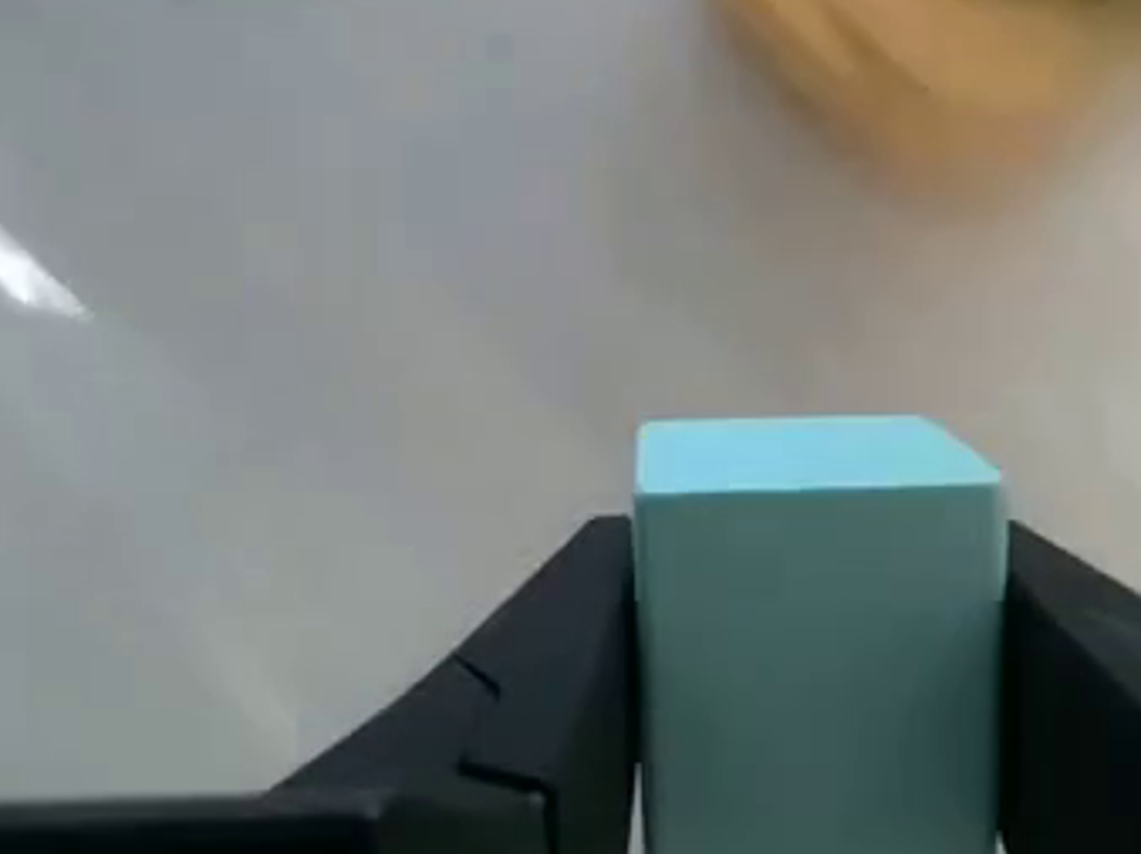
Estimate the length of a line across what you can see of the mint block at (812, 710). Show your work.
Physical size ≈ 2.7 cm
Endpoints: (643, 710), (997, 710)
Apparent size = 997 - 643 = 354 px
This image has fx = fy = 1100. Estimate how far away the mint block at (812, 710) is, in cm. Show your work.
Depth = focal length * physical size / apparent size = 1100 * 2.7 / 354 = 8.4 cm
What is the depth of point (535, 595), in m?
0.09
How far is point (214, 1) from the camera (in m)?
0.25
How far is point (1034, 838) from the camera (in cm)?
8.5
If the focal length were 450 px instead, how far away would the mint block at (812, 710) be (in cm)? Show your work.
Depth = focal length * physical size / apparent size = 450 * 2.7 / 354 = 3.4 cm
